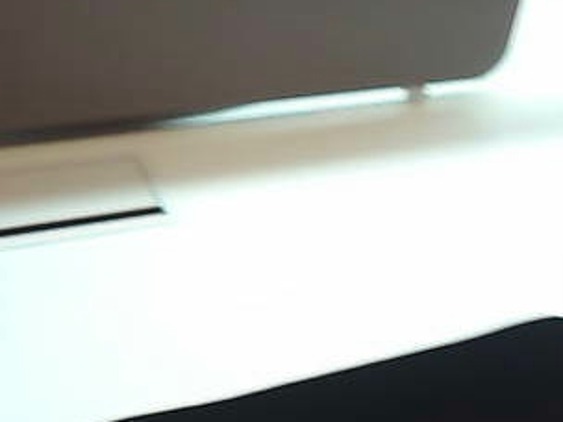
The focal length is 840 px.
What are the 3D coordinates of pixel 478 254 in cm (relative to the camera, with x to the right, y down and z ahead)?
(15.4, 3.4, 66.6)

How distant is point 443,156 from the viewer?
794mm

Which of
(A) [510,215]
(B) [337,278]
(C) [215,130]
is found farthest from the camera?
(C) [215,130]

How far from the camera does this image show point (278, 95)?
80.3cm

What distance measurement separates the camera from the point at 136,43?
0.711 m

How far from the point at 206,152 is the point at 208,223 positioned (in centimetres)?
11.3

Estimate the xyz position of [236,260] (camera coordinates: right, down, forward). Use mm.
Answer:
(-34, 37, 628)

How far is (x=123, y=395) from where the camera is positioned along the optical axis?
0.506m

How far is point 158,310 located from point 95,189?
161 millimetres

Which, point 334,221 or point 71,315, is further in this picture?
point 334,221

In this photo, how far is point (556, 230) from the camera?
2.315ft

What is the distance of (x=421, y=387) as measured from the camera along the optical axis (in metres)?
0.533

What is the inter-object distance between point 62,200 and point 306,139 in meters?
0.244

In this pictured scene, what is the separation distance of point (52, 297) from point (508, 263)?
344 mm

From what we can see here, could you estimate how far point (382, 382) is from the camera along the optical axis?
1.753 feet

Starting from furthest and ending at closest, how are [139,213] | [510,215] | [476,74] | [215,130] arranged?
1. [476,74]
2. [215,130]
3. [510,215]
4. [139,213]

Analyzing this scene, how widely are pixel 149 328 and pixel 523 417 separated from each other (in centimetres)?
24.2

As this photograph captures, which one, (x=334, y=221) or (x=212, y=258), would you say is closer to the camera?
(x=212, y=258)

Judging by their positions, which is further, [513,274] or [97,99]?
[97,99]

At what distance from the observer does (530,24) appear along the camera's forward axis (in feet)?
3.679

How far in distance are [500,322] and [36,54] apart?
1.378 ft

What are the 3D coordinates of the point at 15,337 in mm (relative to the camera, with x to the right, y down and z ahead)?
(-170, 81, 536)

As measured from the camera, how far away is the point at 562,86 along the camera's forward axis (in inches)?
37.82
